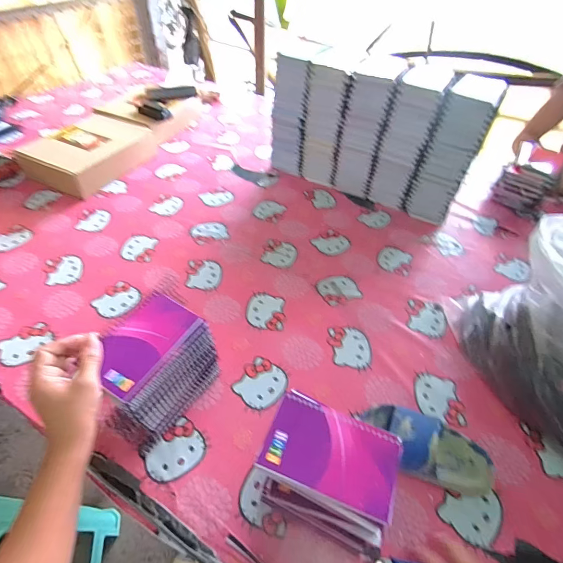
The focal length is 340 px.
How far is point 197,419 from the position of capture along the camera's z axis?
498 mm

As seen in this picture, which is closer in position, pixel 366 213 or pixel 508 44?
pixel 366 213

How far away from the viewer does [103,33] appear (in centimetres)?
151.3

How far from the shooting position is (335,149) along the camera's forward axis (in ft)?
2.810

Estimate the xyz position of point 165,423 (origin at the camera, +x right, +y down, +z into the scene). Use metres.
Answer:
(-0.156, 0.191, 0.459)

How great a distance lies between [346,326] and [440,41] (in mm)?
1542

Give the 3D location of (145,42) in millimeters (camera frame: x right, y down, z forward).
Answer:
(-643, -1129, 1610)

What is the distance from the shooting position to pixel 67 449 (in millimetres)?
337

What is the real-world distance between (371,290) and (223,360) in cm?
32.6

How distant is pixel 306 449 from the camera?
344 millimetres

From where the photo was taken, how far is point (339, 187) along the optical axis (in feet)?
2.984

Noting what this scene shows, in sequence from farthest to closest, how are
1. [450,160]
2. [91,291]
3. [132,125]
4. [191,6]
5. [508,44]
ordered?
[191,6]
[508,44]
[132,125]
[450,160]
[91,291]

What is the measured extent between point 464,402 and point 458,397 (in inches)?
0.41

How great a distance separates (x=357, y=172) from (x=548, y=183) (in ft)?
1.481

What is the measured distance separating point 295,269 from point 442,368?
0.328 meters

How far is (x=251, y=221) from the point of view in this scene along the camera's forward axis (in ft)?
2.674

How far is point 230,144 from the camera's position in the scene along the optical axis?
1.083 meters

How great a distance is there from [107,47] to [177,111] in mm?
814

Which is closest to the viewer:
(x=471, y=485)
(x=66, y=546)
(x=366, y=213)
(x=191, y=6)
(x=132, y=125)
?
(x=66, y=546)

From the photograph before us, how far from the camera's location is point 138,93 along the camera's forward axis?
110.9 cm

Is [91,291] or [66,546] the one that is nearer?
[66,546]

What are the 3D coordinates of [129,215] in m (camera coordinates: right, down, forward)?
(-0.361, -0.156, 0.810)

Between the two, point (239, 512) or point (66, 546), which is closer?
point (66, 546)
